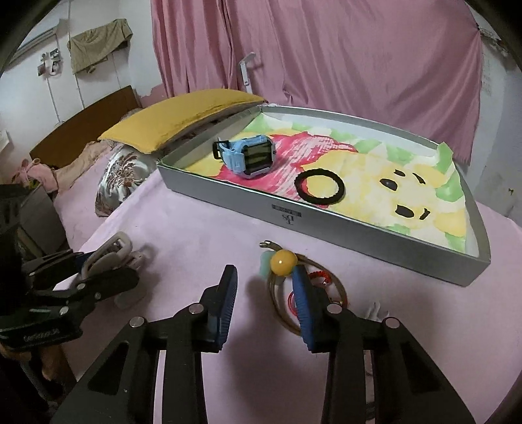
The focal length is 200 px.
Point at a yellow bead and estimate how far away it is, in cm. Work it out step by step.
Location: (283, 261)
Opposite edges: (275, 274), (290, 251)
Apparent span = sqrt((290 - 275)^2 + (274 - 251)^2) = 27 px
Actual span: about 1.8 cm
Depth = focal length * actual span / apparent span = 200 * 1.8 / 27 = 13.3 cm
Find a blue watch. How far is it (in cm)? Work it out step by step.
Location: (249, 158)
Opposite edges: (223, 161), (275, 153)
Apparent span = sqrt((275 - 223)^2 + (161 - 153)^2) = 53 px
Actual span: about 5.9 cm
Depth = focal length * actual span / apparent span = 200 * 5.9 / 53 = 22.3 cm
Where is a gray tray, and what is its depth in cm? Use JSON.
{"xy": [430, 259], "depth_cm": 10.6}
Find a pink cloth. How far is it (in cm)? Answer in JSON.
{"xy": [265, 377], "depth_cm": 9.3}
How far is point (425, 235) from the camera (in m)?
0.14
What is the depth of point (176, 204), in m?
0.21
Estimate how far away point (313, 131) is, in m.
0.31
